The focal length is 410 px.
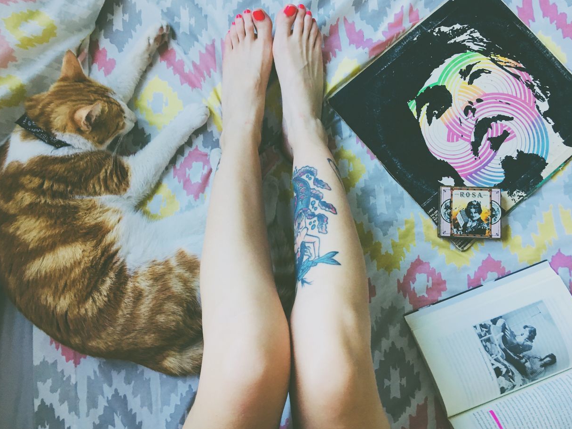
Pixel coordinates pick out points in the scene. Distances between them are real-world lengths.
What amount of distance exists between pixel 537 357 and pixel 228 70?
2.75 ft

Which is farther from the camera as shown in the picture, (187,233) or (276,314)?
(187,233)

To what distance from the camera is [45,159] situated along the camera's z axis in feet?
2.68

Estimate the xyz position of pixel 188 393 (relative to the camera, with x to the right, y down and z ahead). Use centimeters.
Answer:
(-18, 33, 76)

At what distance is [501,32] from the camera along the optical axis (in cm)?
86

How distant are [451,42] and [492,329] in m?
0.58

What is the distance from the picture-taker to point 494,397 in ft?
2.49

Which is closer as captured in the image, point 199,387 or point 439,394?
point 199,387

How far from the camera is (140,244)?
31.8 inches

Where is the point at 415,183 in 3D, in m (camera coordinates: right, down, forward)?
(0.26, -0.06, 0.84)

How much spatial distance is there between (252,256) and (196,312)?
18 cm

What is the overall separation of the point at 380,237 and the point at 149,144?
51 centimetres

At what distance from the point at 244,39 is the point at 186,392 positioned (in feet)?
2.41

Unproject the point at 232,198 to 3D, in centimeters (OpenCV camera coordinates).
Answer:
(-10, -3, 73)

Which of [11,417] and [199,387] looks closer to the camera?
[199,387]

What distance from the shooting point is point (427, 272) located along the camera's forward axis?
814mm

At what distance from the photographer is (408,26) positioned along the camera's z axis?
34.3 inches

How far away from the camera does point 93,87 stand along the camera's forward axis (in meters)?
0.85

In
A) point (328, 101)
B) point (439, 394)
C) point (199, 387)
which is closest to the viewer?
point (199, 387)

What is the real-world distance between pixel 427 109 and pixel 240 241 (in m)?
0.48

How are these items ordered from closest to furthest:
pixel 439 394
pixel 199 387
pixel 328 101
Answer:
pixel 199 387, pixel 439 394, pixel 328 101

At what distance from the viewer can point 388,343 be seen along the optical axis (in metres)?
0.79

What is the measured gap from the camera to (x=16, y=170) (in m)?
0.79
